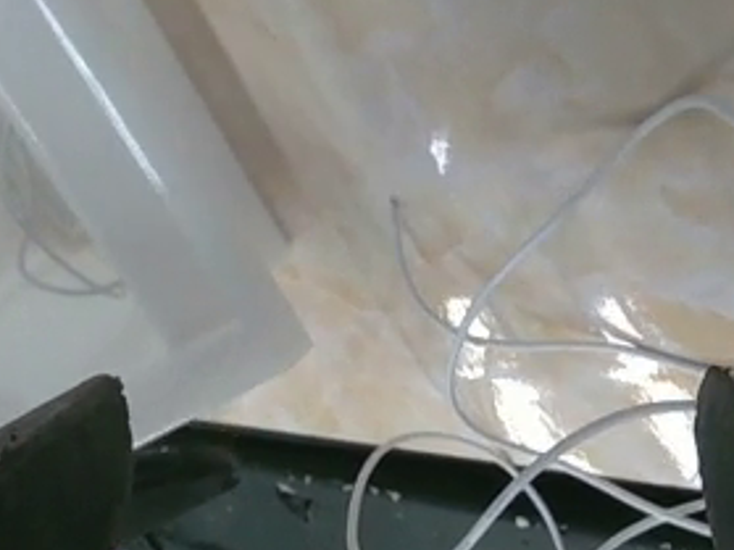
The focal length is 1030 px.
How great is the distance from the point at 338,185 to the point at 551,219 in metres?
0.058

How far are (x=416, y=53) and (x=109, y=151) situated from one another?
0.065 metres

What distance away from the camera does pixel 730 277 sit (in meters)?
0.174

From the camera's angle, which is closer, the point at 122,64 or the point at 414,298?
the point at 122,64

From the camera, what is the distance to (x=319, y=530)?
37.5cm

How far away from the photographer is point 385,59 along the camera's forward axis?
0.642 feet

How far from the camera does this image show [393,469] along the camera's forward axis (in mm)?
313

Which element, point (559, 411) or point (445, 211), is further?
point (559, 411)

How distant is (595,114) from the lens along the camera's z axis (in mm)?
170

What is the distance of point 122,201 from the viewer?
214 millimetres

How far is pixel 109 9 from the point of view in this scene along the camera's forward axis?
204mm

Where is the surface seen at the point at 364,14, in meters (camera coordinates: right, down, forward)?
(0.000, -0.048, 0.191)

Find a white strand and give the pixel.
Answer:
[648, 359]

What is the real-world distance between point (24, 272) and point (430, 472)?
0.503 feet

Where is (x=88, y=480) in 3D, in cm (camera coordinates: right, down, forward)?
(-3.4, 2.6, 13.2)

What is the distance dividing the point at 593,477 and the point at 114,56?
0.142 m

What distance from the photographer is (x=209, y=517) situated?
0.448 m

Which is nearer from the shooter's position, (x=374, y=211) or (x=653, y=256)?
(x=653, y=256)
